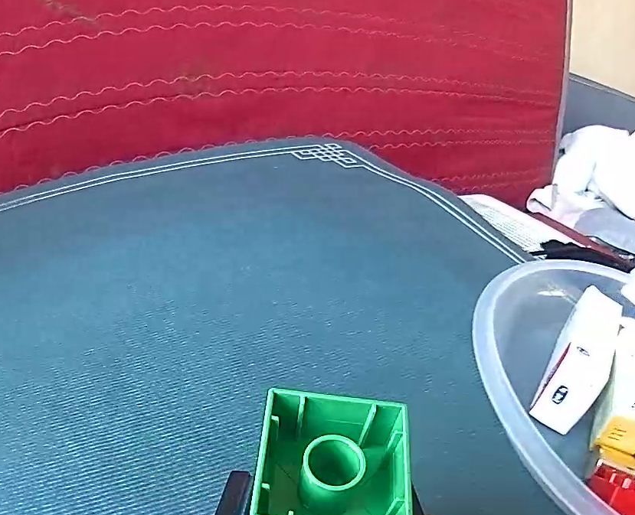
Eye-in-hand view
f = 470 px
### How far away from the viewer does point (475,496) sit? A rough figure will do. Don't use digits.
One hundred eighty millimetres.

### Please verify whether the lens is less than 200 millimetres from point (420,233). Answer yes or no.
No.

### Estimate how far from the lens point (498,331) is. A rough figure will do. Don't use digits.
Two hundred forty-six millimetres.

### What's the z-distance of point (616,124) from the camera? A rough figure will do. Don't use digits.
One thousand five hundred twelve millimetres.

